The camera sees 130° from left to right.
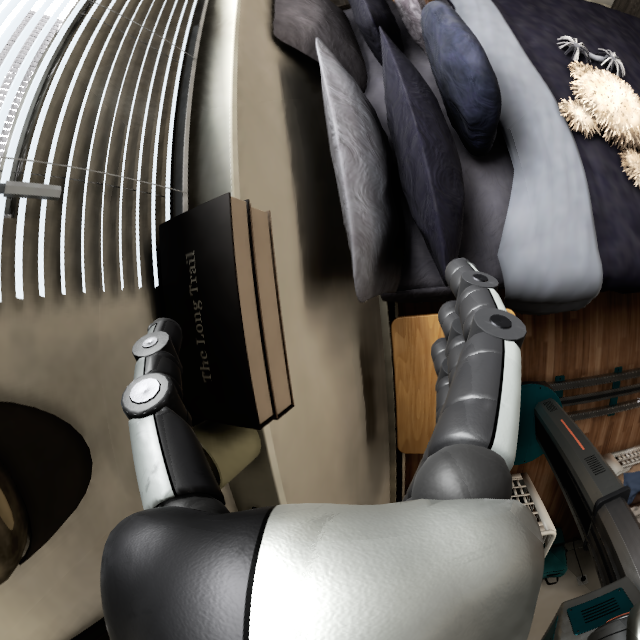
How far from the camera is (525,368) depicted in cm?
118.1

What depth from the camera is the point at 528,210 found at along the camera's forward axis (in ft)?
1.961

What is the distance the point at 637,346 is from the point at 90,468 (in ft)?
7.056

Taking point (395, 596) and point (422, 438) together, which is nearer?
point (395, 596)

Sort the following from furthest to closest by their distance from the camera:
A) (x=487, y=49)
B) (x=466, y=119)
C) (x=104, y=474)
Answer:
(x=487, y=49) > (x=466, y=119) > (x=104, y=474)

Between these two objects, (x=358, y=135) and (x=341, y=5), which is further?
(x=341, y=5)

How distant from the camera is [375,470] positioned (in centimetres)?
102.8

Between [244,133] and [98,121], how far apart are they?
0.238m

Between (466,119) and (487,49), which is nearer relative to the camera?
(466,119)

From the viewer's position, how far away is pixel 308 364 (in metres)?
0.548

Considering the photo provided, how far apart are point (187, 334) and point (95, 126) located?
0.291 m

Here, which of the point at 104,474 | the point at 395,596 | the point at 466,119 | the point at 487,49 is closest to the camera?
the point at 395,596

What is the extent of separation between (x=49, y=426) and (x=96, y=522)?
0.142 meters

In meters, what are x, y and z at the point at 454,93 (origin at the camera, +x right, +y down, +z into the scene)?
(0.305, -0.514, 0.442)

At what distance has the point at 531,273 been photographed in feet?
2.045

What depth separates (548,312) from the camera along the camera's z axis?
2.523ft

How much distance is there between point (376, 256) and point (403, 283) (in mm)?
330

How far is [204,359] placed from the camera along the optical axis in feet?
0.937

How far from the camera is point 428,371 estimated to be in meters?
0.766

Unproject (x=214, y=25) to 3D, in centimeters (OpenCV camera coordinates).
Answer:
(-21.7, -60.7, 32.0)

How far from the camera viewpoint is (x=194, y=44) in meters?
0.306

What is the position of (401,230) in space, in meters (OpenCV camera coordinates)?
(0.207, -0.227, 0.670)

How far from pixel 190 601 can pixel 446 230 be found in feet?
1.716
